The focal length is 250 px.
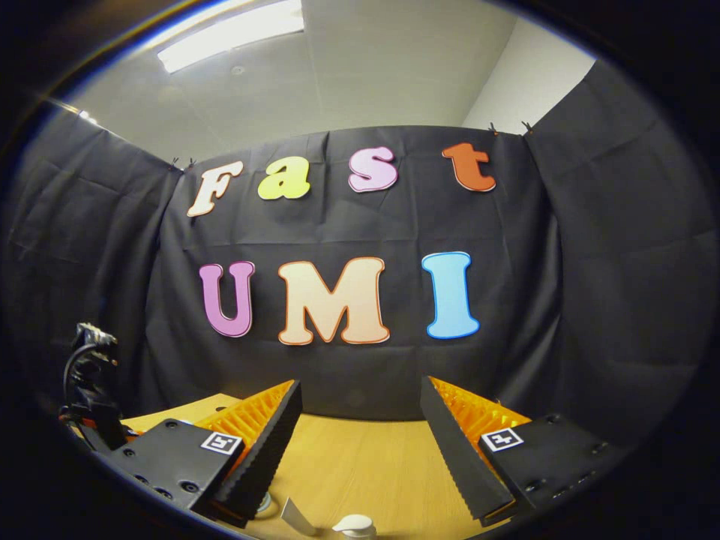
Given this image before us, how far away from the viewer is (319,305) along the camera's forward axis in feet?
2.544

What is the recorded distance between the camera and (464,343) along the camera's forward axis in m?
0.678

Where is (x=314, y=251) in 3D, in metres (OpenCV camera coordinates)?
(-0.157, -0.072, 0.817)

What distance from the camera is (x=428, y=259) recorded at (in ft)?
2.506

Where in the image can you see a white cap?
[353, 525]

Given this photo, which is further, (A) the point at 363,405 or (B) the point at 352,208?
(B) the point at 352,208

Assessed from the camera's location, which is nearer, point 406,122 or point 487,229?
point 487,229

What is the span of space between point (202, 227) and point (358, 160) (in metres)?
0.753

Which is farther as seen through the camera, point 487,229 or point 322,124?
point 322,124

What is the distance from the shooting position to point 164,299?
833 mm

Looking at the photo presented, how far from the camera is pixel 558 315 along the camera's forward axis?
625 mm

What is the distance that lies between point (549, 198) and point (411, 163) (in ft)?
1.947

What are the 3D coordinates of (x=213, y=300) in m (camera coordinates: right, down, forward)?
(-0.573, 0.130, 0.802)

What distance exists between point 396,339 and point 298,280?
1.294 ft

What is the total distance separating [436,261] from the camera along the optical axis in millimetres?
756

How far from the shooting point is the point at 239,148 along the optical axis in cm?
100.6

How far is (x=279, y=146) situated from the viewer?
964 millimetres

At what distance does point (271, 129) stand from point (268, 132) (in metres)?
0.061
